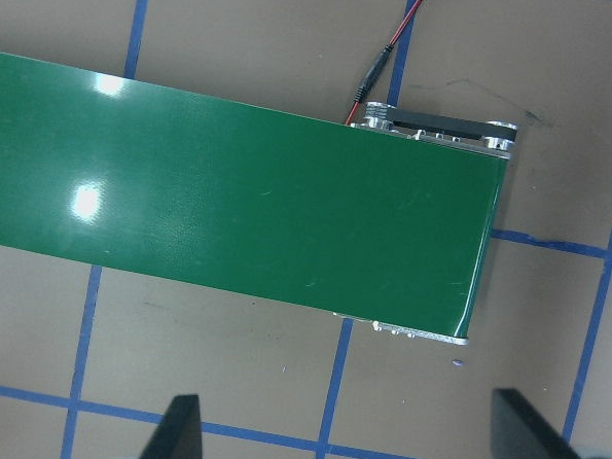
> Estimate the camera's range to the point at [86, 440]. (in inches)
18 inches or so.
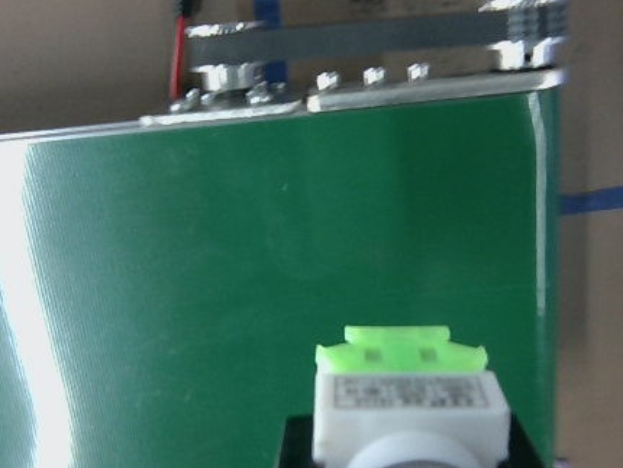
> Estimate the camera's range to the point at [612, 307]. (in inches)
12 inches or so.
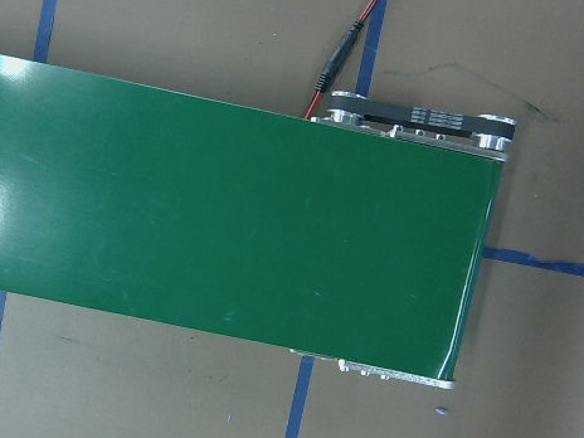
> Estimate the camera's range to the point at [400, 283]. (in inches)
15 inches or so.
